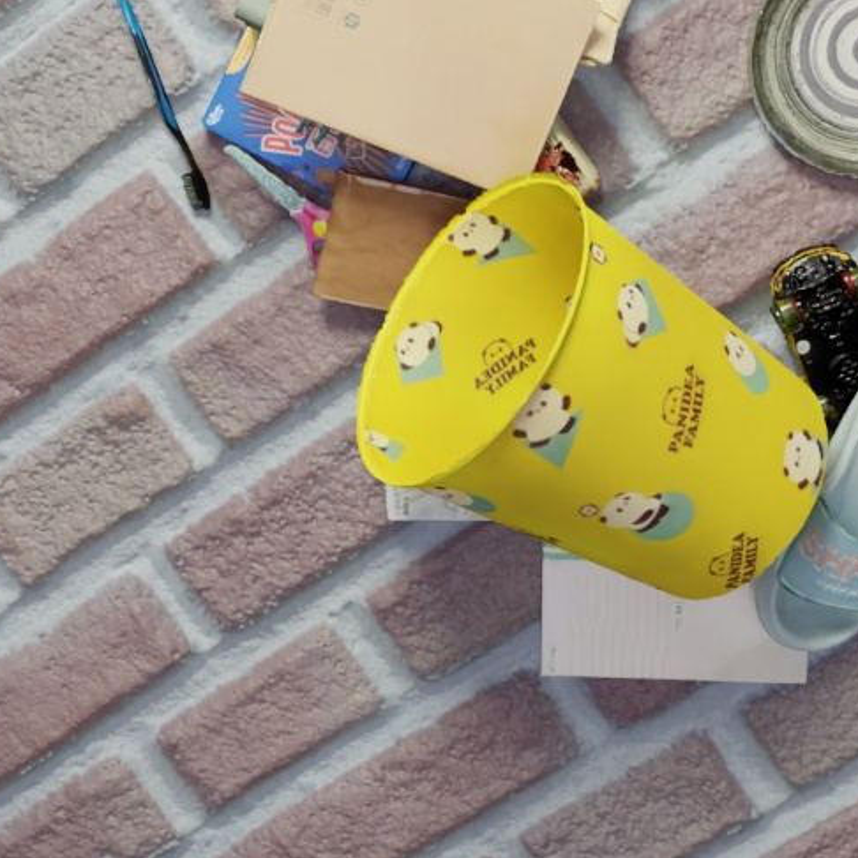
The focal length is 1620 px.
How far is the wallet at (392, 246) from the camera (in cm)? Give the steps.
Opposite edges: (336, 176), (467, 204)
True size ≈ 10.0 cm
Size in pixels = √((467 − 336)² + (204 − 176)²) = 134 px
Depth = focal length × true size ÷ size in pixels = 1620 × 10.0 ÷ 134 = 120.9 cm
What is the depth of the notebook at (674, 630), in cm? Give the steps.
Opposite edges: (539, 644), (808, 655)
True size ≈ 21.0 cm
Size in pixels = √((808 − 539)² + (655 − 644)²) = 269 px
Depth = focal length × true size ÷ size in pixels = 1620 × 21.0 ÷ 269 = 126.5 cm
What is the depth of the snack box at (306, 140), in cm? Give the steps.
Opposite edges: (239, 40), (406, 180)
True size ≈ 16.2 cm
Size in pixels = √((406 − 239)² + (180 − 40)²) = 218 px
Depth = focal length × true size ÷ size in pixels = 1620 × 16.2 ÷ 218 = 120.4 cm
